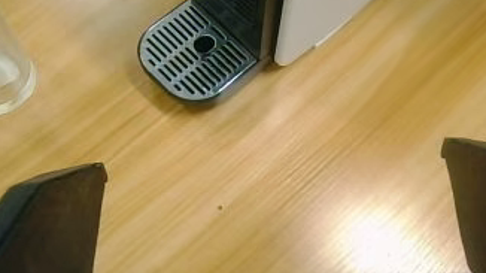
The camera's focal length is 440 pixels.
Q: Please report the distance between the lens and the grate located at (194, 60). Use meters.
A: 0.366 meters.
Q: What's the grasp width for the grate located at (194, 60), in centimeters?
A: 8.4 centimeters.
